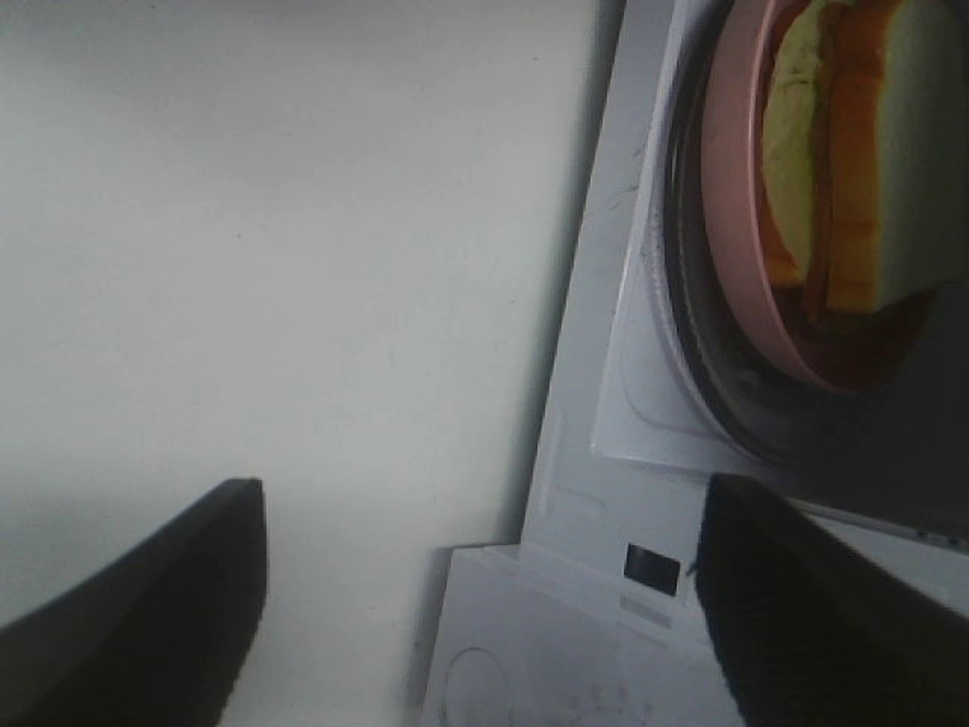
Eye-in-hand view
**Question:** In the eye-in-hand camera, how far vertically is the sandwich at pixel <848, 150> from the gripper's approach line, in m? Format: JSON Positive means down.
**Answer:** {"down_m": -0.031}

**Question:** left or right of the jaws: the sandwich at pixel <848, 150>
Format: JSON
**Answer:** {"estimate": "right"}

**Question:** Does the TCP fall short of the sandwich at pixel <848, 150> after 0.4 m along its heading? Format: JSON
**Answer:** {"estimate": false}

